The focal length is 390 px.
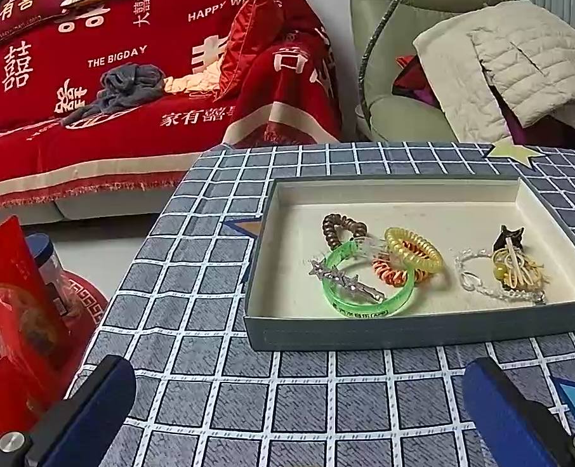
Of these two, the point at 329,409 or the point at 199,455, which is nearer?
the point at 199,455

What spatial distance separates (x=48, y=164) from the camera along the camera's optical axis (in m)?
1.177

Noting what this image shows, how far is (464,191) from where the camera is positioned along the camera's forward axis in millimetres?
411

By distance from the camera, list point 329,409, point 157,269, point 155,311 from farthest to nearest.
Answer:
point 157,269, point 155,311, point 329,409

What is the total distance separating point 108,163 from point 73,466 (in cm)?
124.0

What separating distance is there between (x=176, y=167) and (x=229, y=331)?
0.929 m

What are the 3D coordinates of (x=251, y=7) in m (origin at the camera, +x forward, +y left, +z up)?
(1.060, 0.116, 0.697)

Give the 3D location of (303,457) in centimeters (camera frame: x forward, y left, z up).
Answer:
(20.1, -0.9, -13.0)

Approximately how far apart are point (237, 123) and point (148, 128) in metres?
0.319

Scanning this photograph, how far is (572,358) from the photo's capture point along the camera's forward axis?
225mm

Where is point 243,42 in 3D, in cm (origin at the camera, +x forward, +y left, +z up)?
(110.9, 13.9, 59.2)

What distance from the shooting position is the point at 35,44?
1510 mm

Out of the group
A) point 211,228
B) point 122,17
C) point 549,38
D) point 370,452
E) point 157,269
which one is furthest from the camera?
point 122,17

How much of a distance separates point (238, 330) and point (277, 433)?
93 millimetres

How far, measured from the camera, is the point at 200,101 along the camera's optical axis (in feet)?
3.899

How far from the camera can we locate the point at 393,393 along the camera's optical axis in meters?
0.232

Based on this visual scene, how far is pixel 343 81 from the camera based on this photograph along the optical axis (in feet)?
5.720

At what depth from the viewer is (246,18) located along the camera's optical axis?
3.561 feet

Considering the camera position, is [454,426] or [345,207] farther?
[345,207]

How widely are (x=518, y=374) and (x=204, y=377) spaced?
0.725 ft

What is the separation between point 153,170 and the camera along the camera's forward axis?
1142 mm

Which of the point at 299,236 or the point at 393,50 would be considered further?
the point at 393,50

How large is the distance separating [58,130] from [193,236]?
1.188 metres
